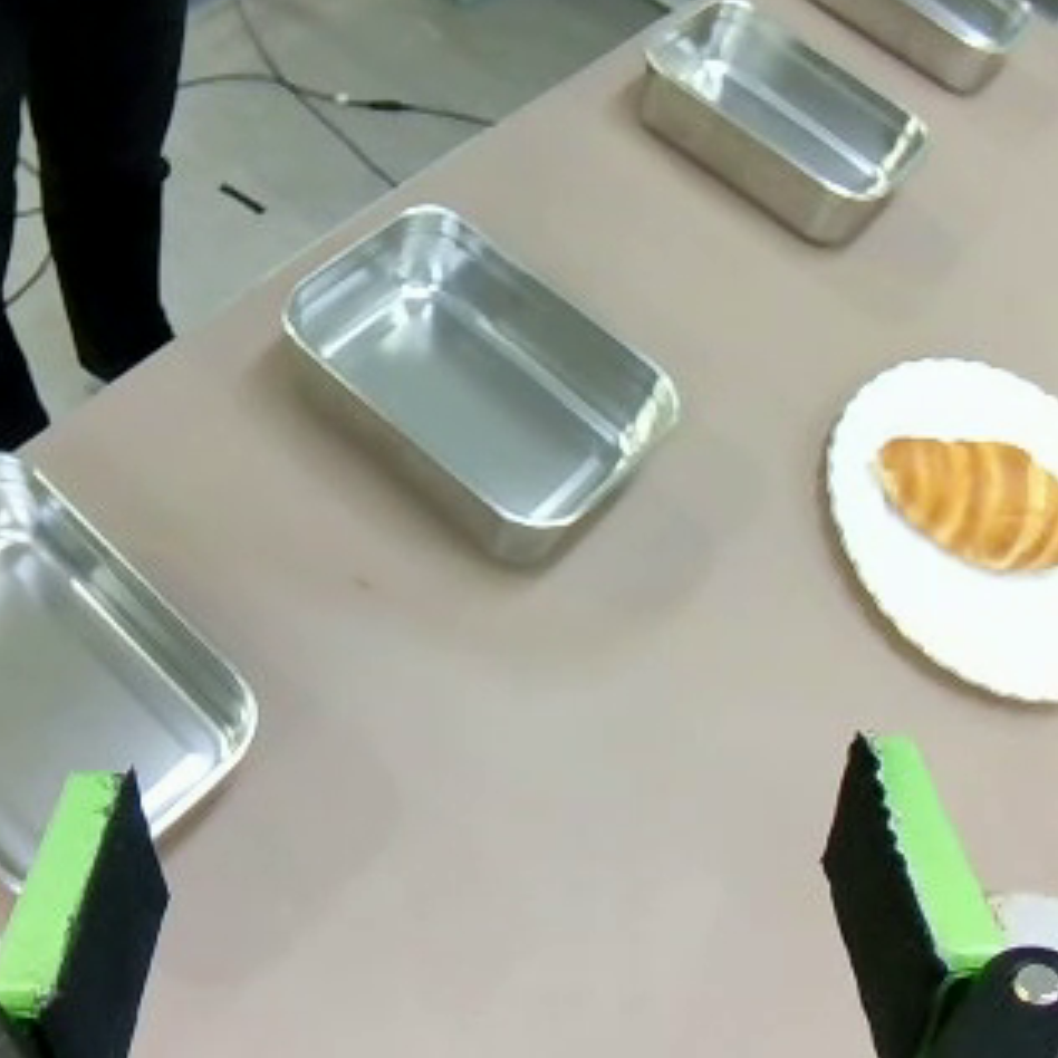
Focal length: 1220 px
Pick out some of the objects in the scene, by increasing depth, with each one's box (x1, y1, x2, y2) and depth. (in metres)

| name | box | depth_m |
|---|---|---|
| metal tray | [285, 208, 680, 566] | 0.637 |
| metal tray | [639, 0, 927, 244] | 0.807 |

